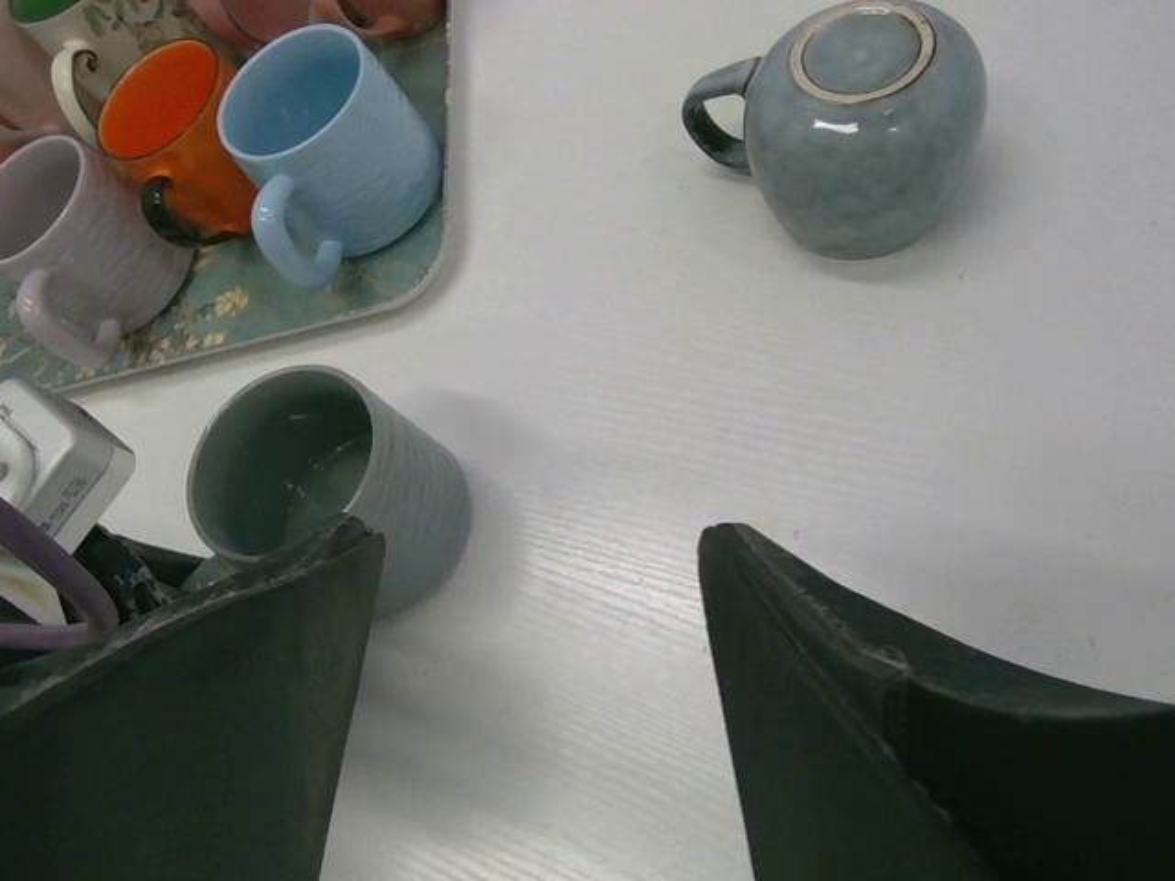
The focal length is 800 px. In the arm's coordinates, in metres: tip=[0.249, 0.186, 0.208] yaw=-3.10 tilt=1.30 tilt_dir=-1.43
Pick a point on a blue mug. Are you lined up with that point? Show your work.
Blue mug: at (344, 111)
Where the gripper would land, going straight down: (715, 667)
Offset right in the picture ≈ -0.148 m
Offset up in the picture ≈ 0.262 m
Picture right, in the arm's axes = (cos(yaw), sin(yaw)) = (cos(-3.10), sin(-3.10)) = (-0.999, -0.042)
Picture up, in the arm's axes = (-sin(yaw), cos(yaw)) = (0.042, -0.999)
Move = offset right · picture right + offset up · picture up = -0.148 · (-0.999, -0.042) + 0.262 · (0.042, -0.999) = (0.159, -0.256) m
Target = tip + move = (0.249, 0.186) + (0.159, -0.256) = (0.408, -0.070) m
Length of the move = √(0.159² + (-0.256)²) = 0.301 m
Lined up (within 0.02 m)? 0.301 ≥ 0.02, so no
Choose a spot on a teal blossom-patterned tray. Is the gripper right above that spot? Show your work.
Teal blossom-patterned tray: at (235, 307)
Where the gripper would land, going straight down: (715, 667)
Offset right in the picture ≈ -0.277 m
Offset up in the picture ≈ 0.226 m
Picture right, in the arm's axes = (cos(yaw), sin(yaw)) = (cos(-3.10), sin(-3.10)) = (-0.999, -0.042)
Picture up, in the arm's axes = (-sin(yaw), cos(yaw)) = (0.042, -0.999)
Move = offset right · picture right + offset up · picture up = -0.277 · (-0.999, -0.042) + 0.226 · (0.042, -0.999) = (0.286, -0.214) m
Target = tip + move = (0.249, 0.186) + (0.286, -0.214) = (0.535, -0.028) m
Length of the move = √(0.286² + (-0.214)²) = 0.357 m
Lined up (within 0.02 m)? 0.357 ≥ 0.02, so no
